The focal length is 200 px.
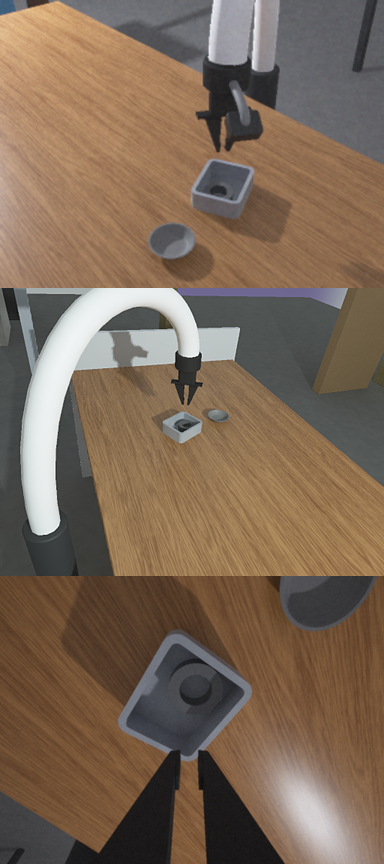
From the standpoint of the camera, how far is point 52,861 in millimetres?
1527

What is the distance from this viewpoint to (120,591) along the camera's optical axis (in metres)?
0.166

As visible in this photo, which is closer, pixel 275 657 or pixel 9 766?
pixel 275 657

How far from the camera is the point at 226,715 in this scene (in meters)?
0.189

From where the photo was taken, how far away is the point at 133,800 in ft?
0.980

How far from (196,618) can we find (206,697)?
2.91 inches

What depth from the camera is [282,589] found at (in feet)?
0.506

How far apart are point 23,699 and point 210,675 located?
0.660 feet

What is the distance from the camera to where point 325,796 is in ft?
1.027

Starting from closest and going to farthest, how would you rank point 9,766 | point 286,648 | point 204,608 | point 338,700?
point 204,608 < point 286,648 < point 338,700 < point 9,766

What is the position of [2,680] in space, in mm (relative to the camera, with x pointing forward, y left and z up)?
(199, 193, 40)

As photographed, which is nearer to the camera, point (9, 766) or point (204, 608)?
point (204, 608)

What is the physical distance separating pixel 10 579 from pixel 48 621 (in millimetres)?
36

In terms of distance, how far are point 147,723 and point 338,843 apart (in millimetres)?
449

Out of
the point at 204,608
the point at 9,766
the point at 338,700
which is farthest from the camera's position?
the point at 9,766

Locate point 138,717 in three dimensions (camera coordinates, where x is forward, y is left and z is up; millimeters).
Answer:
(214, 58, 3)

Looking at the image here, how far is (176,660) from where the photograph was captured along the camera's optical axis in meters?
0.193

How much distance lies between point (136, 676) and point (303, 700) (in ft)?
0.615

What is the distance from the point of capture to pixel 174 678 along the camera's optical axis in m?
0.183

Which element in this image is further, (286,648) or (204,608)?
(286,648)

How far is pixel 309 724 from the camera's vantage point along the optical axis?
0.241 m

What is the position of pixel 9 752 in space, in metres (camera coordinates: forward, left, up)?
(0.244, 0.228, -0.040)

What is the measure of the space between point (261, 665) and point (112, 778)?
0.240 metres
